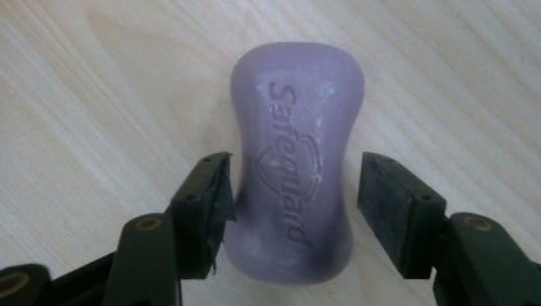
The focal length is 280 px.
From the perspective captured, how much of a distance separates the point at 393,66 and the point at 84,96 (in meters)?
0.149

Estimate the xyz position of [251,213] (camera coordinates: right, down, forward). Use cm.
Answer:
(-0.6, 1.9, 8.8)

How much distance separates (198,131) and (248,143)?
52 mm

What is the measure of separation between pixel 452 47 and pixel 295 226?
11.2 centimetres

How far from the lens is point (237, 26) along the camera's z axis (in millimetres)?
130

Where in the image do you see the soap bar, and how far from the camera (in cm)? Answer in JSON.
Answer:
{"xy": [294, 158], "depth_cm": 8.4}

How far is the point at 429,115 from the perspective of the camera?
128mm

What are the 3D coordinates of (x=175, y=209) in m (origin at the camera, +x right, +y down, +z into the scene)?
(-0.023, 0.014, 0.068)

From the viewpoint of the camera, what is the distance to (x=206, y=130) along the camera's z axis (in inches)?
5.24

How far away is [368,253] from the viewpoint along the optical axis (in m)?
0.132

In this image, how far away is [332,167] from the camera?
0.087 metres

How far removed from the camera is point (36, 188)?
0.139 meters

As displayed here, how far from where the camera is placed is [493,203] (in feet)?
0.423

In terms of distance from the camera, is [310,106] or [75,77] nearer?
[310,106]

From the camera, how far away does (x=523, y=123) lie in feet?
0.416

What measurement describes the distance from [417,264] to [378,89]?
8.2 centimetres

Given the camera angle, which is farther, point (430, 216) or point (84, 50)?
point (84, 50)
